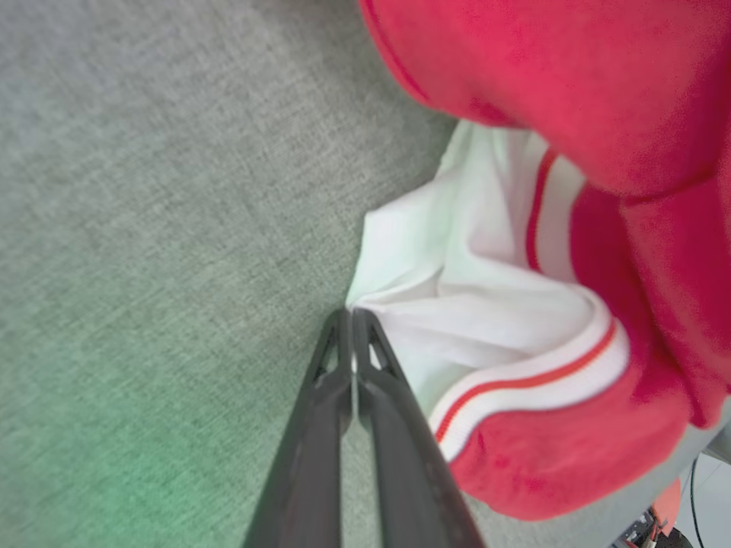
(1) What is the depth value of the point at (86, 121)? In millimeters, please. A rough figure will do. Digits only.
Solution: 73
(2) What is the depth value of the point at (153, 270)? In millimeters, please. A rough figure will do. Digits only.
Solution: 83
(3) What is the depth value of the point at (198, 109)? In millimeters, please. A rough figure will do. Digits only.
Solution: 78
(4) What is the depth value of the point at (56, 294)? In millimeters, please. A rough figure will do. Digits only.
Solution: 79
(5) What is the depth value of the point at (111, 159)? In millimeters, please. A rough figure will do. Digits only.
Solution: 76
